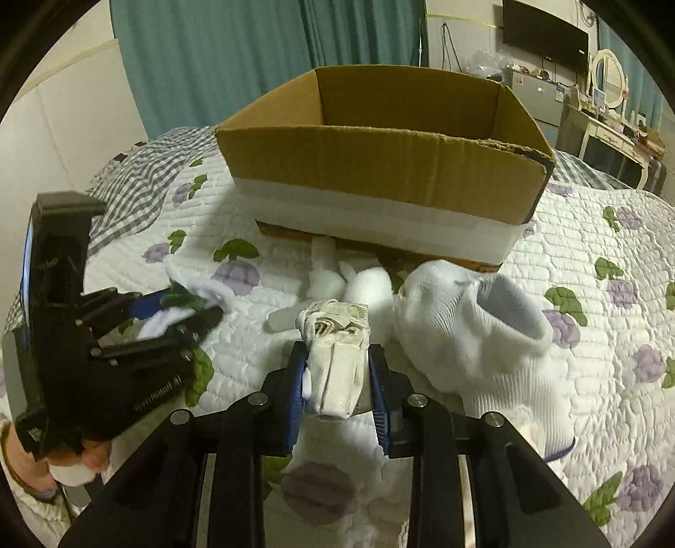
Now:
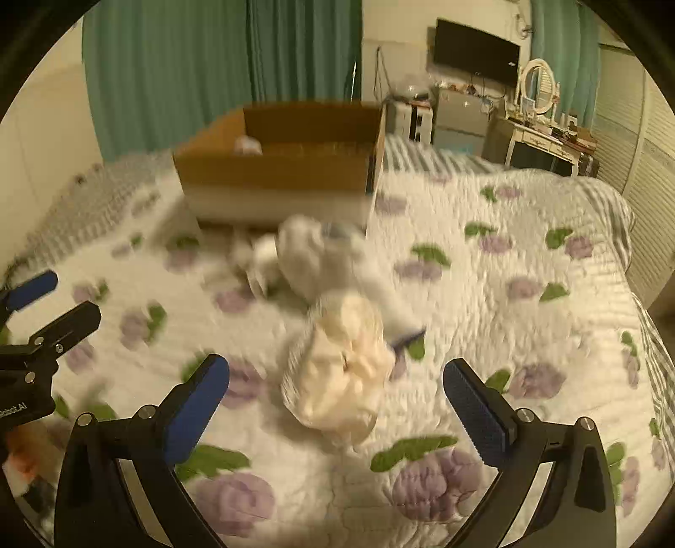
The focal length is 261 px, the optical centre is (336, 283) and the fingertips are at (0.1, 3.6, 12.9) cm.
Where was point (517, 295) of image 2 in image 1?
[643, 375]
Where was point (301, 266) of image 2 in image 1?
[444, 348]
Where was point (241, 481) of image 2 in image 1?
out of view
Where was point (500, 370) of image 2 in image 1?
[616, 474]
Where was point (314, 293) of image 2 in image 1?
[457, 390]
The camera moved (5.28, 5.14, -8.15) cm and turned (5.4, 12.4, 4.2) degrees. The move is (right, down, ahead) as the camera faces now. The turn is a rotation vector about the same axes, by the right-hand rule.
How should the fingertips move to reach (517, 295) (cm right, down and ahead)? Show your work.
In image 1: (643, 375)
Lens distortion: too large to triangulate
Depth: about 19.9 cm
Right of the camera: about 16.9 cm
Down from the camera: about 1.2 cm
Offset = (right, down, depth) - fingertips = (16.9, 1.2, 19.9) - (0.1, 3.6, 12.9) = (16.8, -2.4, 7.0) cm
Between the fingers? no
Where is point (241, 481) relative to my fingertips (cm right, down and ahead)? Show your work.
In image 1: out of view, so can't triangulate
Depth: about 11.9 cm
Right of the camera: about -5.9 cm
Down from the camera: about 12.3 cm
Offset = (right, down, depth) - fingertips = (-5.9, 12.3, 11.9) - (0.1, 3.6, 12.9) = (-6.0, 8.7, -1.0) cm
Between the fingers? no
